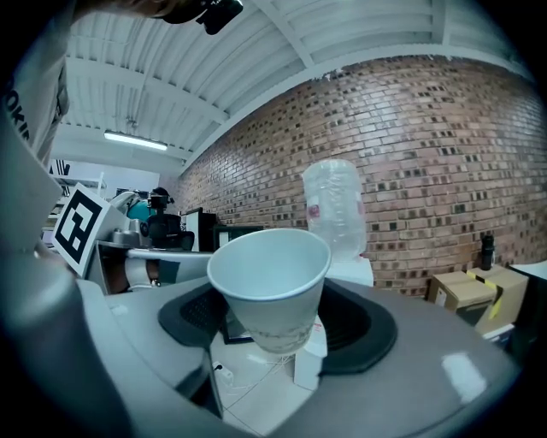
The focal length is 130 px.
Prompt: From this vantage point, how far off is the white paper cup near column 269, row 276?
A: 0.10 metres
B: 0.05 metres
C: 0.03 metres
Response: A

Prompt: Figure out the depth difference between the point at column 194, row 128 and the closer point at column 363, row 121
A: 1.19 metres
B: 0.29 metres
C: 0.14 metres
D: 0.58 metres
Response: A

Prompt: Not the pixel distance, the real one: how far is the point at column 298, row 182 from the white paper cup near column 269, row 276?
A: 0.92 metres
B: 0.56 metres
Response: A

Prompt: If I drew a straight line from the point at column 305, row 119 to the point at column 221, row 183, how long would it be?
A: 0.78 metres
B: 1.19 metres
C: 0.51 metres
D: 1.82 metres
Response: B

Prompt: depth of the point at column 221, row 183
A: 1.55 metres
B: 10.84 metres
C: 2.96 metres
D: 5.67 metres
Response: A

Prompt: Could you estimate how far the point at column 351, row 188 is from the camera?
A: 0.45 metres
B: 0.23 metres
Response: A

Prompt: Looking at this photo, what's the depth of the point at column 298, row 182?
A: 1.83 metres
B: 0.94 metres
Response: B

